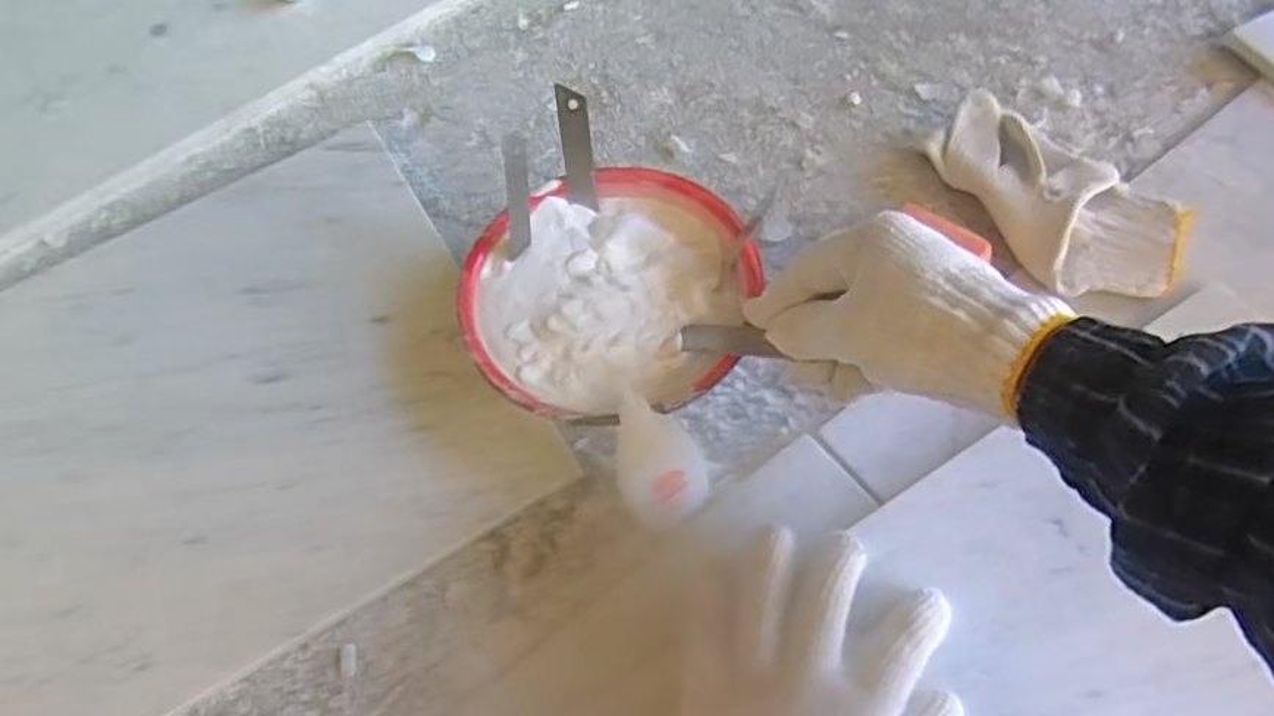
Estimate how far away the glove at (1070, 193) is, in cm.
50.5
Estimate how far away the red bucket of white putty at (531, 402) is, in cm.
47.9
